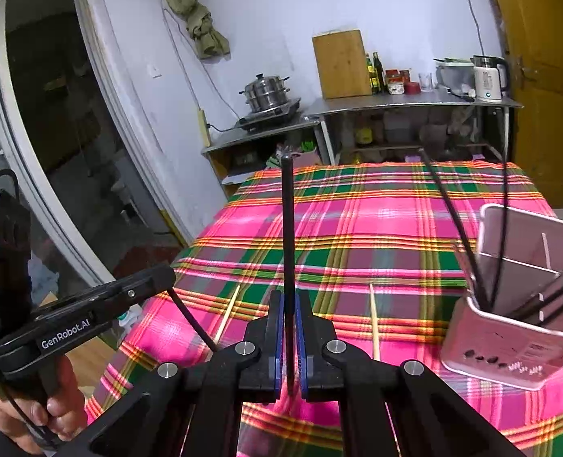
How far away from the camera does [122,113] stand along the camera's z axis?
3.313 feet

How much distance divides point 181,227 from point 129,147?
0.59 meters

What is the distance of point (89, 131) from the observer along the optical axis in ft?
7.11

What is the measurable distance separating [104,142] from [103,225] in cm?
103.4

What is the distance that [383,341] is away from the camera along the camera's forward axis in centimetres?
23.8

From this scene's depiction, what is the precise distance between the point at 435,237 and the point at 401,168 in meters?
0.24

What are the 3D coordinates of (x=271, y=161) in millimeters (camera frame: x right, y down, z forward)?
(-58, -387, 1418)

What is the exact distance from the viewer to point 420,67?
1103 mm

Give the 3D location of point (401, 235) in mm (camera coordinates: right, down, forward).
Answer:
(182, 11, 350)

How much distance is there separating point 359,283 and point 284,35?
5.311ft

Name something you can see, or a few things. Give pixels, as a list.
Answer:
- black chopstick (287, 227)

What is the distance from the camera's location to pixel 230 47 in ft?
4.51

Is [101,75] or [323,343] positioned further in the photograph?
[101,75]

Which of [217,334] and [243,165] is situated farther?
[243,165]

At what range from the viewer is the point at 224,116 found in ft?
5.18

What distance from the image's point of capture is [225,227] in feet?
1.75

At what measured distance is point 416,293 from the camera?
270 mm

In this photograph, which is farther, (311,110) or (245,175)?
(245,175)
